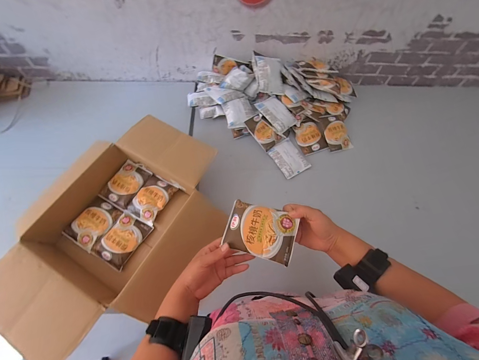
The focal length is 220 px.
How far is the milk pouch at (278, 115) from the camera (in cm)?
75.1
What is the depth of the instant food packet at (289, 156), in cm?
73.9
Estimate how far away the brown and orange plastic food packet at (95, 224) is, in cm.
61.1
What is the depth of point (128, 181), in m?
0.647
